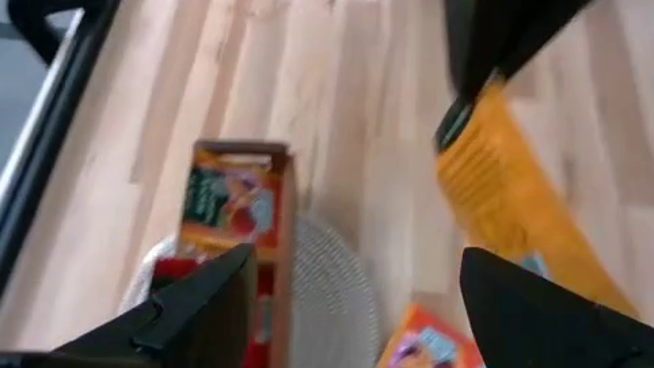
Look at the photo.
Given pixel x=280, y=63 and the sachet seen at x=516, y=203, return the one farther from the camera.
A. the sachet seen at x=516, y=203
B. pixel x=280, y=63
B
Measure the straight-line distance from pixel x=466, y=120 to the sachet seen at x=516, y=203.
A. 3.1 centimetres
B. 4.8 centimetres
A
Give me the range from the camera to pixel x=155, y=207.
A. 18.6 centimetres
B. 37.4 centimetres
B
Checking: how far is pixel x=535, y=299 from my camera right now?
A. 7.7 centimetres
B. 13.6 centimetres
A
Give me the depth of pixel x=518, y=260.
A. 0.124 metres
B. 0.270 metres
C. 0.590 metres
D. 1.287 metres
A
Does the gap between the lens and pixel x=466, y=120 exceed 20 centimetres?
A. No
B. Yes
A
